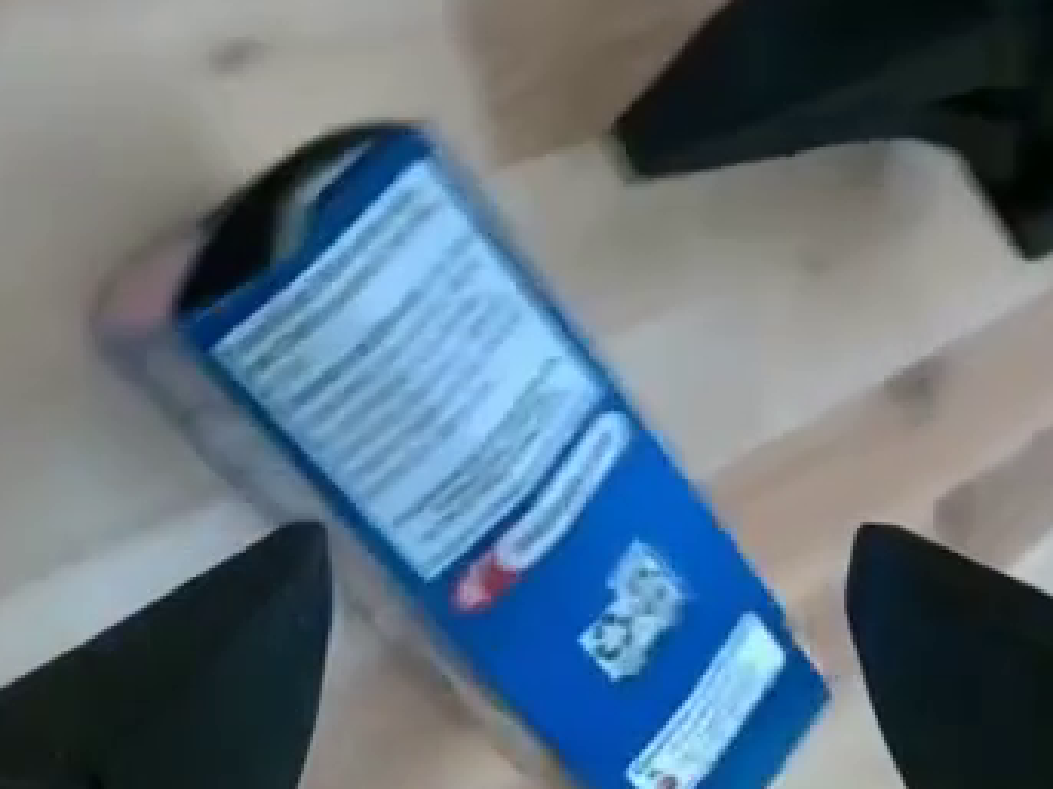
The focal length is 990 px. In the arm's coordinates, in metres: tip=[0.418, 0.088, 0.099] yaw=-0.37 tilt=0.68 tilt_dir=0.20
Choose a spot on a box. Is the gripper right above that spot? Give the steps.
Box: pixel (357, 351)
Where the gripper would land: (435, 523)
Gap right in the image ≈ -0.012 m
Gap up in the image ≈ 0.023 m
Image right, in the arm's axes = (cos(yaw), sin(yaw)) = (cos(-0.37), sin(-0.37)) = (0.932, -0.362)
Image up, in the arm's axes = (-sin(yaw), cos(yaw)) = (0.362, 0.932)
Move = gap right · image right + gap up · image up = -0.012 · (0.932, -0.362) + 0.023 · (0.362, 0.932) = (-0.003, 0.026) m
Target = tip + move = (0.418, 0.088) + (-0.003, 0.026) = (0.415, 0.114) m
Length of the move = √((-0.003)² + 0.026²) = 0.026 m
Lined up (within 0.02 m)? 0.026 ≥ 0.02, so no
